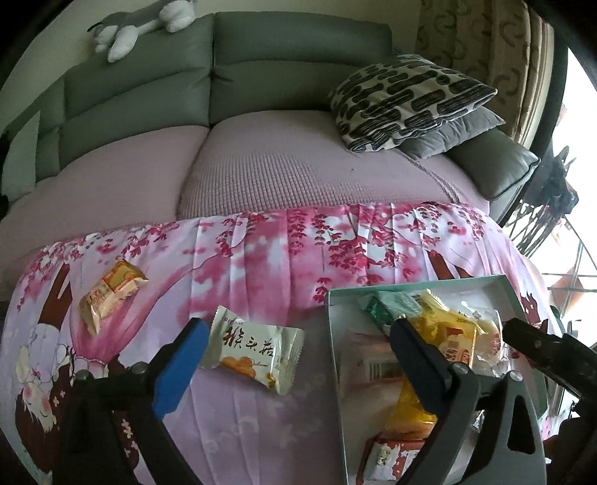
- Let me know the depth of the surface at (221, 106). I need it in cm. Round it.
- 66 centimetres
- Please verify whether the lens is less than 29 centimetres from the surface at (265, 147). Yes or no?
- no
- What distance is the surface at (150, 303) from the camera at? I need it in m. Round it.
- 0.22 metres
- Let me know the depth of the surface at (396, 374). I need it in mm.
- 163 millimetres
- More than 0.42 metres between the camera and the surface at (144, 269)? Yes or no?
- no
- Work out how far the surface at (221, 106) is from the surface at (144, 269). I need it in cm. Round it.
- 70 centimetres
